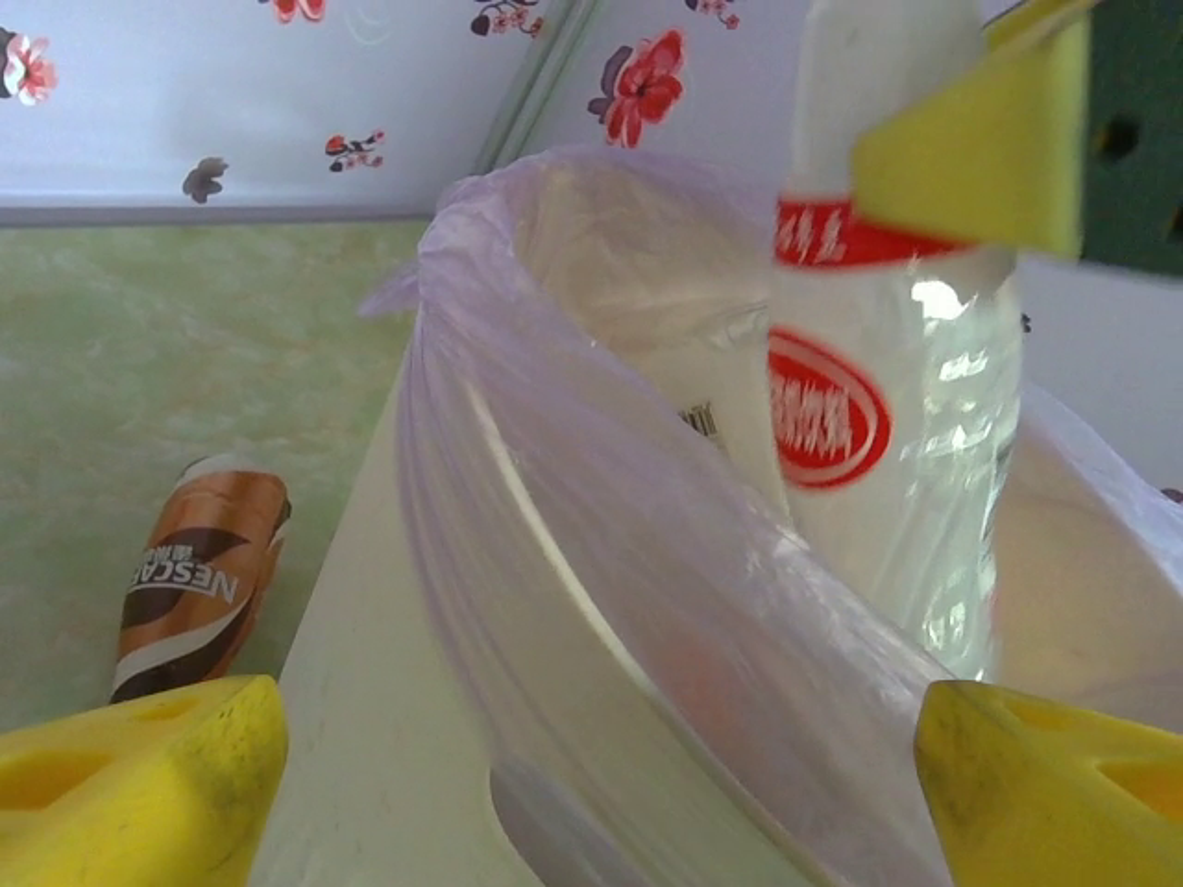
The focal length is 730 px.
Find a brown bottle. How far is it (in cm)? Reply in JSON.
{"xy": [195, 573], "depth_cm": 32.4}
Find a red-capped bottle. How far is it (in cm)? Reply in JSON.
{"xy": [888, 407], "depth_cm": 15.8}
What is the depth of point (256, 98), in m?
0.56
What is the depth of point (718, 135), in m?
0.67
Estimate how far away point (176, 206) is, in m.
0.57
